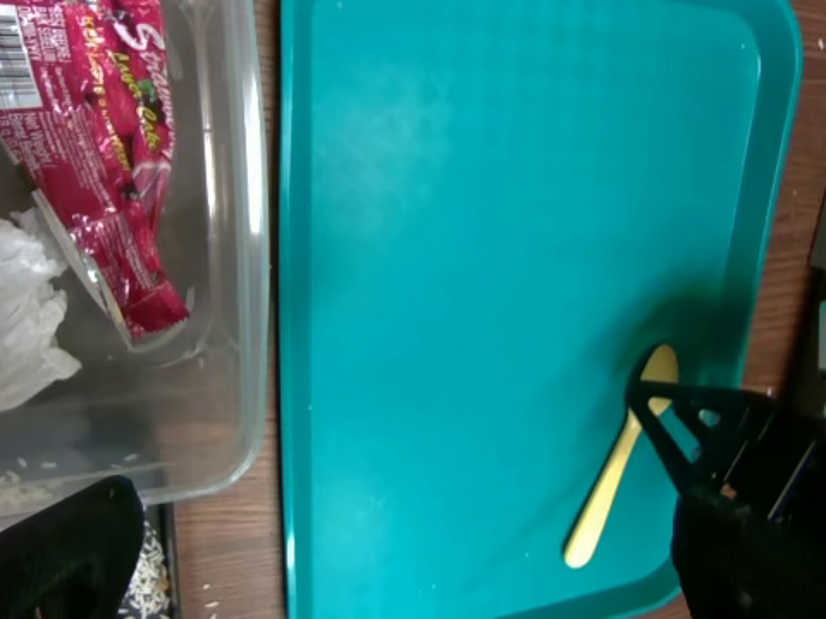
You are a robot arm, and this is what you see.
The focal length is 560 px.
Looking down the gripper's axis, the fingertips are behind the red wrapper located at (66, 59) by 15.3 cm.
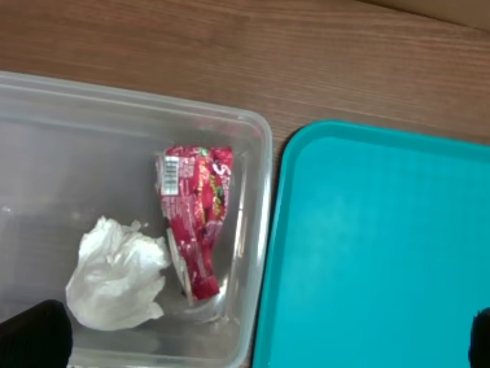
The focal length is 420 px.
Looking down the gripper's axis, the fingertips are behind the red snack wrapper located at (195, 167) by 26.6 cm.
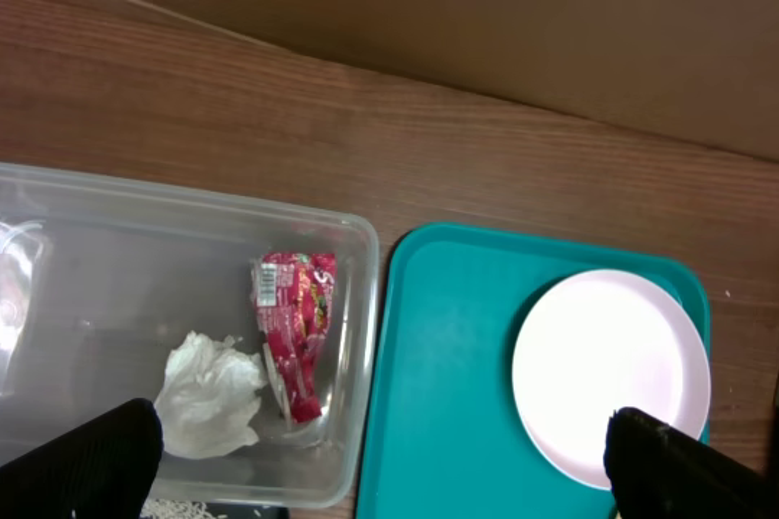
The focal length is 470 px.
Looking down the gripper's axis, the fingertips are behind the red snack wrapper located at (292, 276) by 26.2 cm.
